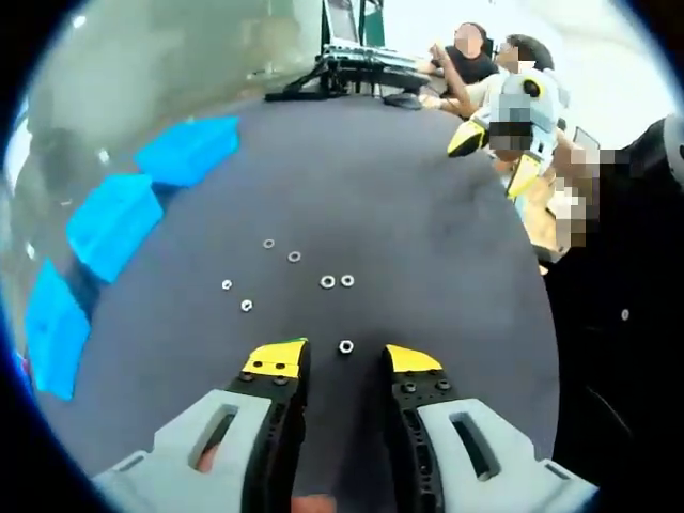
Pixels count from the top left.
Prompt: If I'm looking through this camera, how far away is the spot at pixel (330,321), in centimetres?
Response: 14.0

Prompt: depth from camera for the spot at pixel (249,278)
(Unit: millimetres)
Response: 156

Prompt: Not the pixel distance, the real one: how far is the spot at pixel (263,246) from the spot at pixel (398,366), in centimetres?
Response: 13.9

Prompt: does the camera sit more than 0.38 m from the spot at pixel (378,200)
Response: no

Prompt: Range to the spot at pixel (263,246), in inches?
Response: 7.0

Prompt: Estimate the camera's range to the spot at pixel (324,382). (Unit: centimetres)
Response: 11.4

